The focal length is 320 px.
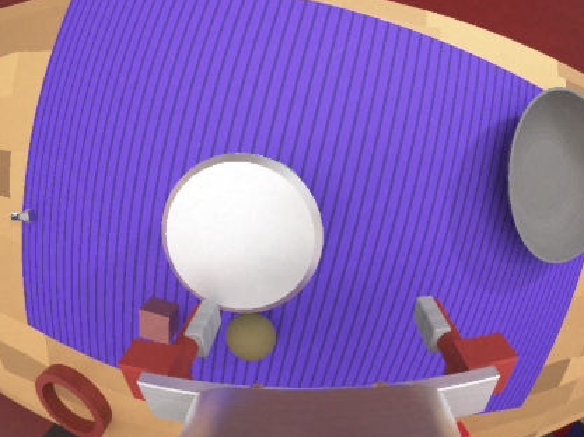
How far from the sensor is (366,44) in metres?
0.22

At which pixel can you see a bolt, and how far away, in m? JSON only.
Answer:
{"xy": [25, 216], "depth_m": 0.231}

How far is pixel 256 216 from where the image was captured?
0.13m

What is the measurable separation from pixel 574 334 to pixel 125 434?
0.58 metres

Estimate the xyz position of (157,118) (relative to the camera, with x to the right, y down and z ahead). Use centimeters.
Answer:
(-10.9, -7.8, 23.1)

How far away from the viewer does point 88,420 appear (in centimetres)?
28.7

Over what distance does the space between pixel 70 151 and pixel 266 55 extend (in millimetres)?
194

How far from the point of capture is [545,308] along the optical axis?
0.879 ft

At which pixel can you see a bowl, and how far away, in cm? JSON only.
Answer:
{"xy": [559, 175], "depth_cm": 23.9}

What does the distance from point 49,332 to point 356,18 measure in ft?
1.43

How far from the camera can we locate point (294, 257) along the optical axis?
13.7cm

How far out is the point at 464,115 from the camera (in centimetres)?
23.3

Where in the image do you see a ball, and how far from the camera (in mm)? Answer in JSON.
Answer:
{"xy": [251, 336], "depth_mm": 223}

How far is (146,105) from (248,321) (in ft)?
0.62

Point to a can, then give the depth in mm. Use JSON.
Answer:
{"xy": [242, 231], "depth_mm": 135}

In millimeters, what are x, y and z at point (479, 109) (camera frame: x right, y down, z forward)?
(164, -93, 232)

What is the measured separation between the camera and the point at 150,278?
0.831 feet

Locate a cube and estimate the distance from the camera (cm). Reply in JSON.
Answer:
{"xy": [158, 320], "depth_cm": 23.1}

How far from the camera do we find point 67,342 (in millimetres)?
267
